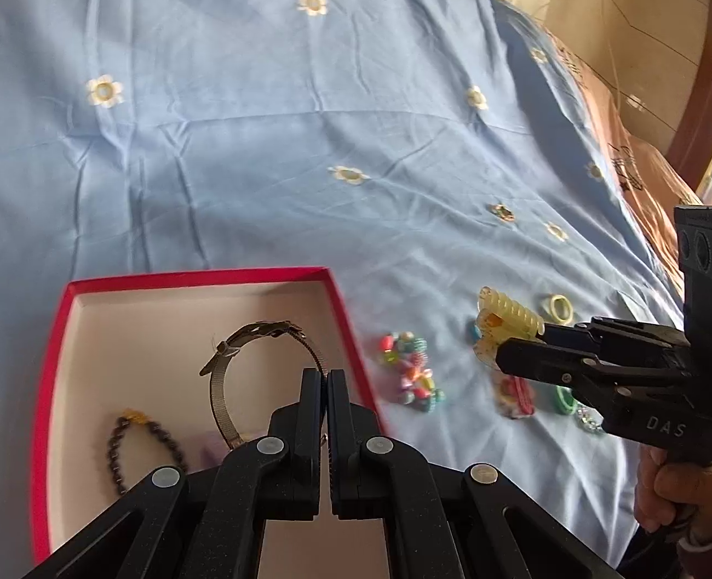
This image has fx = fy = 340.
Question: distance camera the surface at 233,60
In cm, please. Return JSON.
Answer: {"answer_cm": 34.9}

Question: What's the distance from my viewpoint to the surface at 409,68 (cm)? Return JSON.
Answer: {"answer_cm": 46.8}

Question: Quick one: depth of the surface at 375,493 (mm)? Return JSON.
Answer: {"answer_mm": 67}

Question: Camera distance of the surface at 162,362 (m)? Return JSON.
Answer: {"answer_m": 0.200}

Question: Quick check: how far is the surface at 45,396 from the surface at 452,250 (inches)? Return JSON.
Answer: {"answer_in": 14.5}

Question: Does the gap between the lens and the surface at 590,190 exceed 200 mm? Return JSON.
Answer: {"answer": true}

